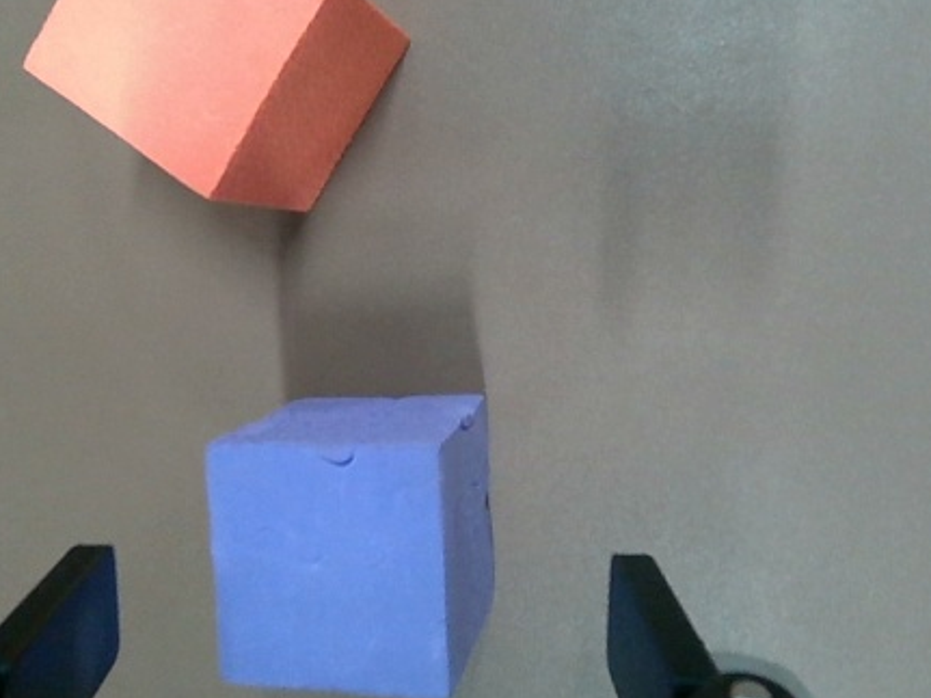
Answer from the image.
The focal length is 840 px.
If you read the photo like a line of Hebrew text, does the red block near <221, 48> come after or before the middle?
after
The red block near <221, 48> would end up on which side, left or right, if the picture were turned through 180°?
right
